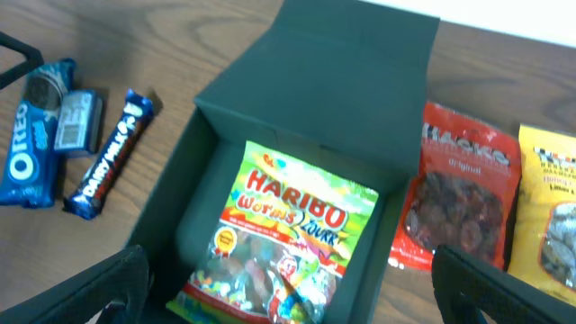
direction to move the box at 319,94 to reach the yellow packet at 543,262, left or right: right
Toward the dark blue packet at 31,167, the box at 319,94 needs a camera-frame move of 305 mm to the left, 72 mm down and 22 mm forward.
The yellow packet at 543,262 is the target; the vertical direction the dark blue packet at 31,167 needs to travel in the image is down.
